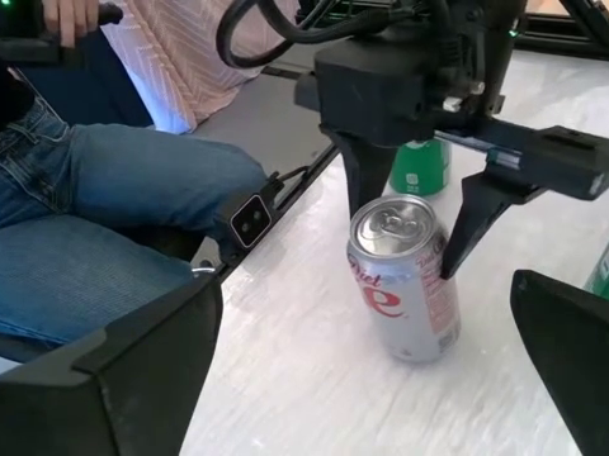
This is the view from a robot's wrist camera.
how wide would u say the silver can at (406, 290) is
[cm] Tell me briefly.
Roughly 5 centimetres.
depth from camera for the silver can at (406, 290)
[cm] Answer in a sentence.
I'd estimate 25 centimetres.
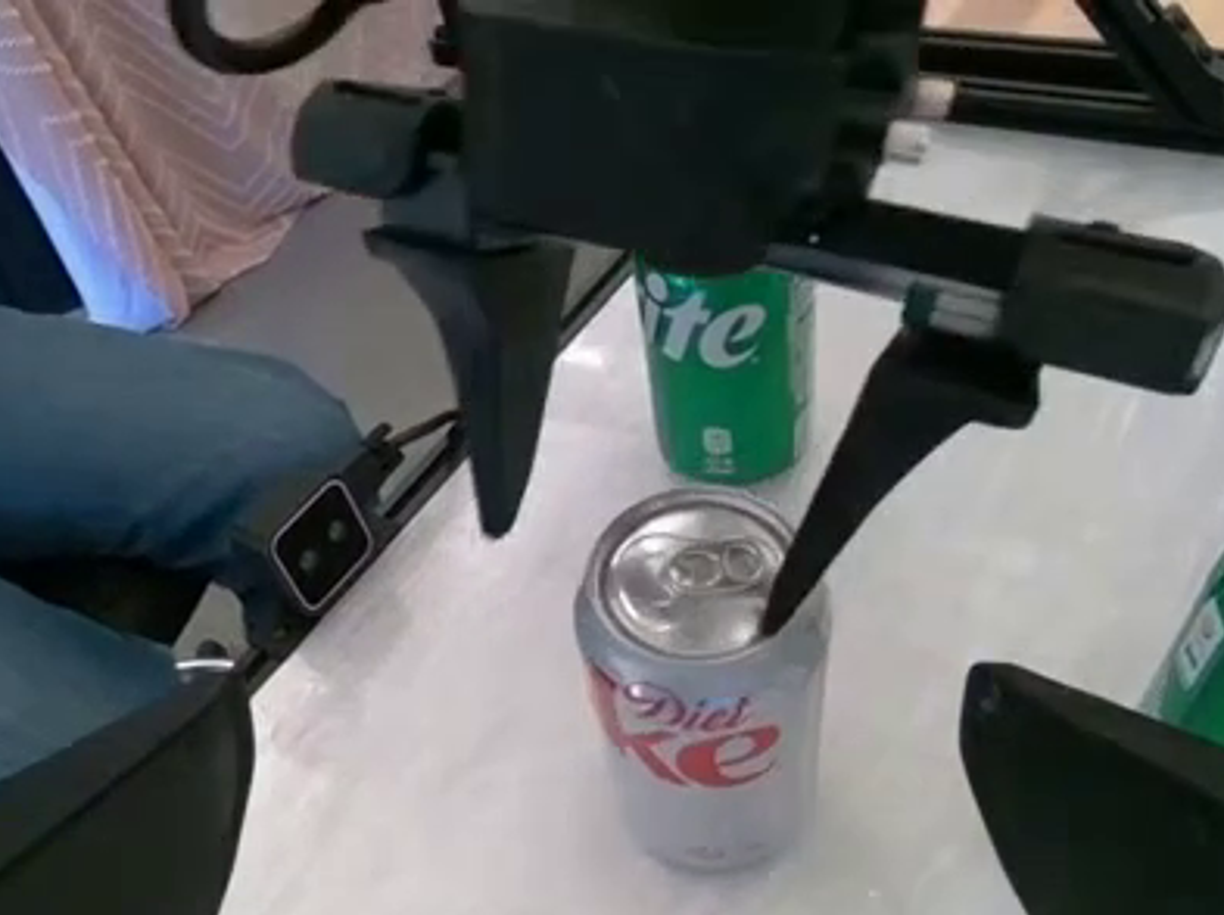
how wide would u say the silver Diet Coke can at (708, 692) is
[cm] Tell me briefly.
Roughly 6 centimetres.
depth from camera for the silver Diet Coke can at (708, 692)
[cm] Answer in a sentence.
I'd estimate 24 centimetres.
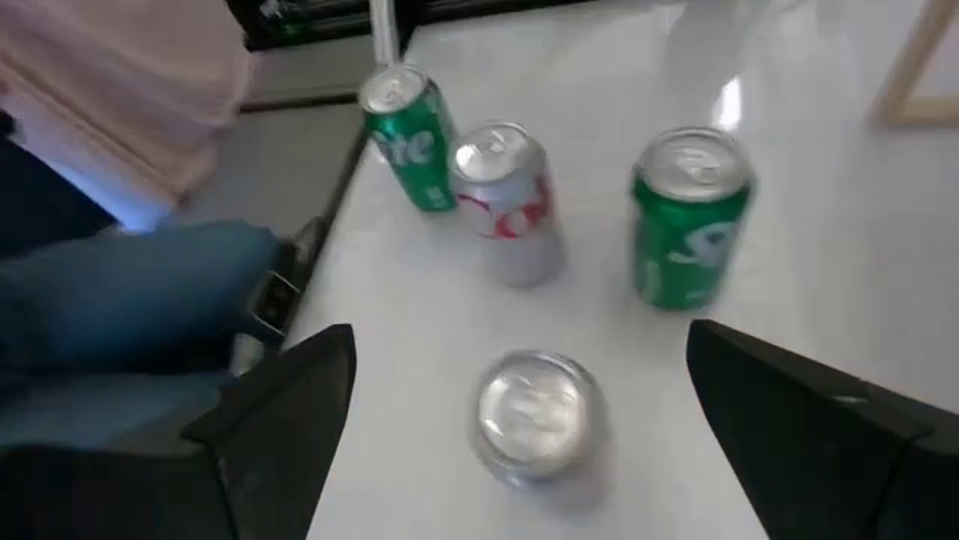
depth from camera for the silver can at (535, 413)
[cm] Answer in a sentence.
I'd estimate 21 centimetres.
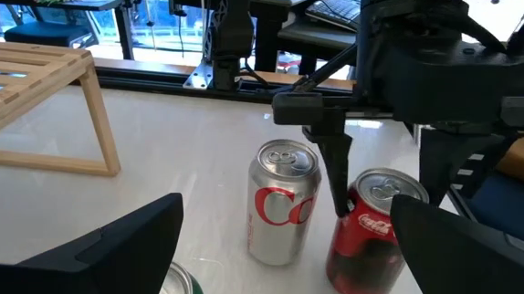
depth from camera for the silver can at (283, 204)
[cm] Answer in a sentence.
I'd estimate 25 centimetres.
